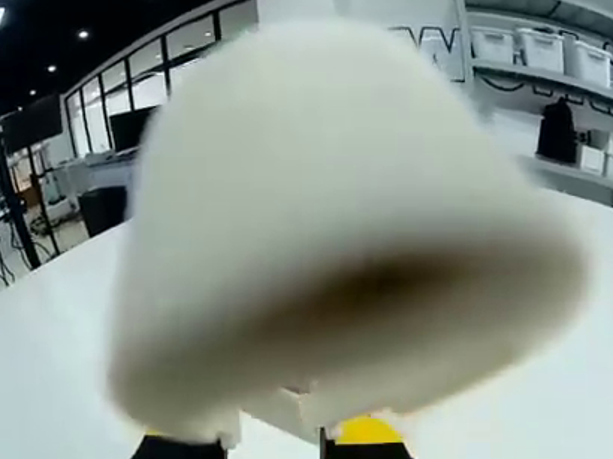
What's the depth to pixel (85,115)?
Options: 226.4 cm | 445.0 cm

445.0 cm

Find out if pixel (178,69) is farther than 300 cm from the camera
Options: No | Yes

Yes

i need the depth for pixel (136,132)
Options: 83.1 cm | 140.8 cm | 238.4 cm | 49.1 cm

238.4 cm

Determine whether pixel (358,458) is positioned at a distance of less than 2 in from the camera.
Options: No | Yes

No

